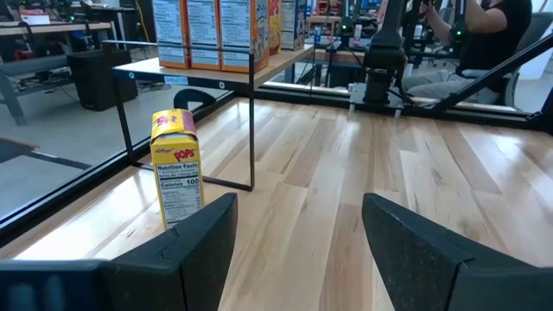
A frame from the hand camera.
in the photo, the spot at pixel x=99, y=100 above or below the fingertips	Above.
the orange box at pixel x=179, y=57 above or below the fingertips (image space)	Above.
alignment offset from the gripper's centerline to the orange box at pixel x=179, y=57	13.9 cm to the left, 5.5 cm up.
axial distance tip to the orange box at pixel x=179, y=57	28.5 cm.
